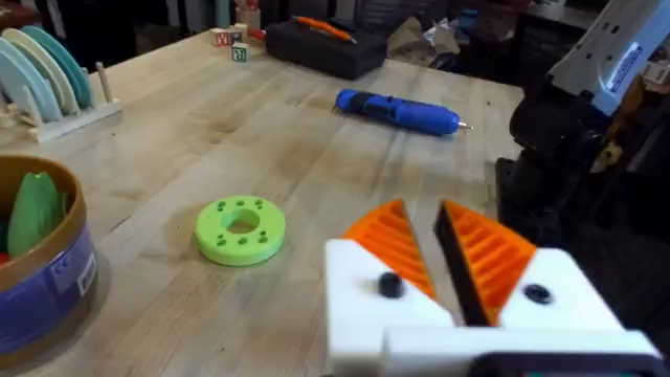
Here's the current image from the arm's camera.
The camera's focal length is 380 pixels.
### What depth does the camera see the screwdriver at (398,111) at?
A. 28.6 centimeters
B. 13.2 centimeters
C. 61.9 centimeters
C. 61.9 centimeters

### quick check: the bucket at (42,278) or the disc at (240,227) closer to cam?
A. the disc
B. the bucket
B. the bucket

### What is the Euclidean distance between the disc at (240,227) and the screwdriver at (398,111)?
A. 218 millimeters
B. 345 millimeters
B. 345 millimeters

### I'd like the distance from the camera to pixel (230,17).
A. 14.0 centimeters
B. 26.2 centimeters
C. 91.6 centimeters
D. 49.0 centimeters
C. 91.6 centimeters

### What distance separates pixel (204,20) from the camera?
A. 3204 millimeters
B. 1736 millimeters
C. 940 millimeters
A. 3204 millimeters

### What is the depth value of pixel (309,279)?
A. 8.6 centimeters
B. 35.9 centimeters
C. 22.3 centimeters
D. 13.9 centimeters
B. 35.9 centimeters

